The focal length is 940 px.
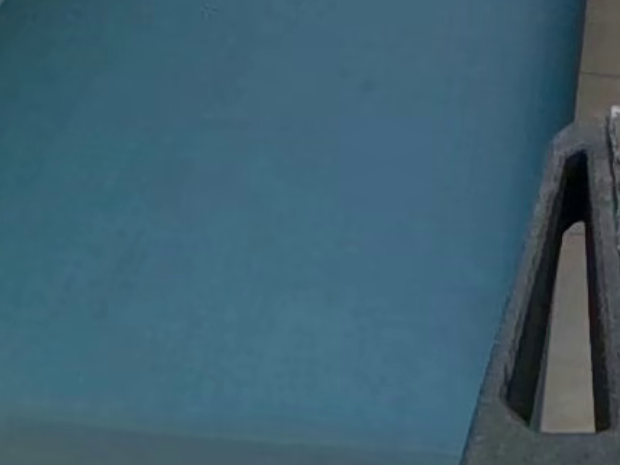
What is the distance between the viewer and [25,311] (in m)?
0.603

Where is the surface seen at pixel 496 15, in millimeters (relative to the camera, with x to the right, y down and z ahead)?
(144, -169, 712)

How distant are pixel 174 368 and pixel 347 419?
0.105 m

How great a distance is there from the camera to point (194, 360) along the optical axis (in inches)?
22.07

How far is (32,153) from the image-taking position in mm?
688

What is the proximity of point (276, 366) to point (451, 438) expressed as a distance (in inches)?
4.24

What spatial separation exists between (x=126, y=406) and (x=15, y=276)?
0.121m

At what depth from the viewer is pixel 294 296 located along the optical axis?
57.4 cm

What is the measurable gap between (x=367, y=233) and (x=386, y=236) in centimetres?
1.2

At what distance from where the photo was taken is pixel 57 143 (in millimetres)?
691

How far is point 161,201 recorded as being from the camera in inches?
25.23

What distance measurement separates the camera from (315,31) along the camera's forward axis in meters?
0.731

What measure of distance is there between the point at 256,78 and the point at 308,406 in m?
0.272

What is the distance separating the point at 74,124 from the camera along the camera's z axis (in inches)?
27.62

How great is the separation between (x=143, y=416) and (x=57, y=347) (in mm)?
71

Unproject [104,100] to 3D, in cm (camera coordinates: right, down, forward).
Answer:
(-14.0, -9.5, 71.3)

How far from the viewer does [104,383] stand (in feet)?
1.849

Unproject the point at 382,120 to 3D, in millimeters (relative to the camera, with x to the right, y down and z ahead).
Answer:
(52, -77, 656)
